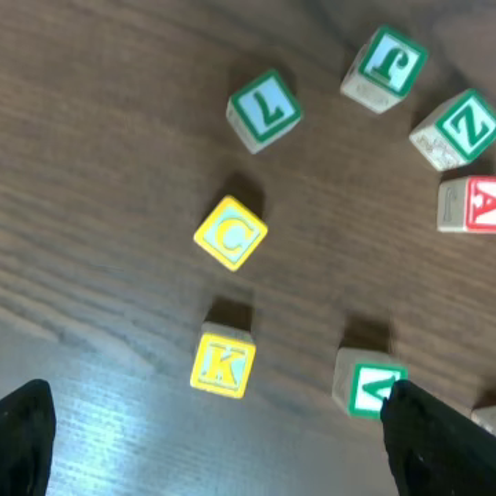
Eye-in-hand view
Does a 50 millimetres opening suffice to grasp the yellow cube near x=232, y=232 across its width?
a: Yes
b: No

a

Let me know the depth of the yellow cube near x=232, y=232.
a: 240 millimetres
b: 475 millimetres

a

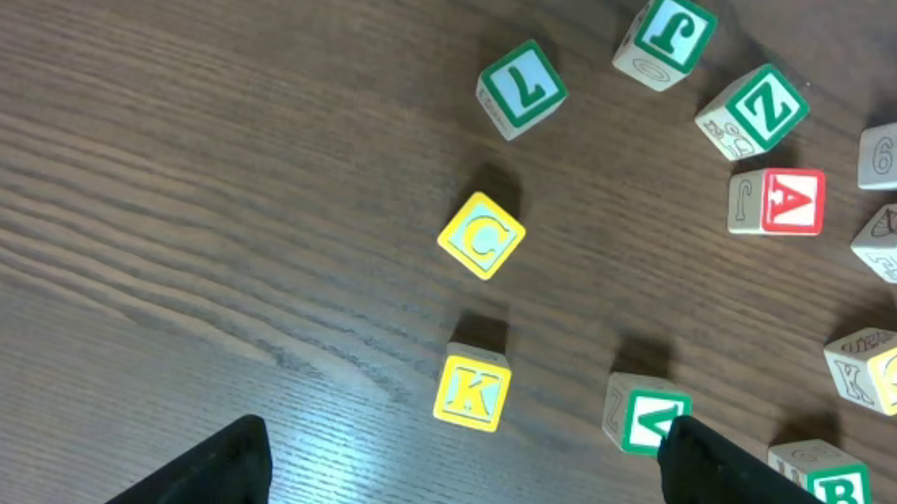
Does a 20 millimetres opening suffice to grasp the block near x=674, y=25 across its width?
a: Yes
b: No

b

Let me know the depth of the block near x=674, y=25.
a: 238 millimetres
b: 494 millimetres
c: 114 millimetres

a

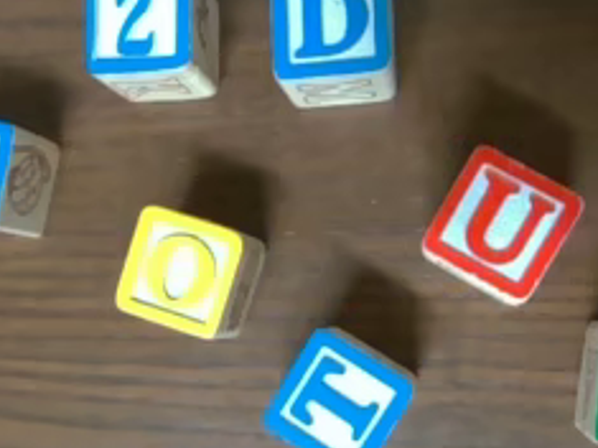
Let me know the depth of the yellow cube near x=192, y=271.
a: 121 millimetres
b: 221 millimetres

b

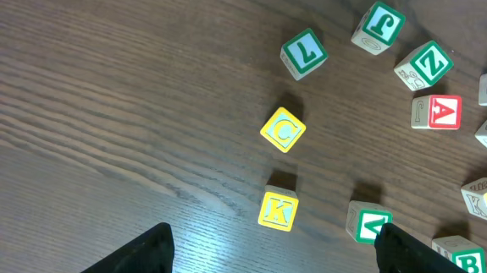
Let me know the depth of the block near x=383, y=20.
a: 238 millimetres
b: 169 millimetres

a

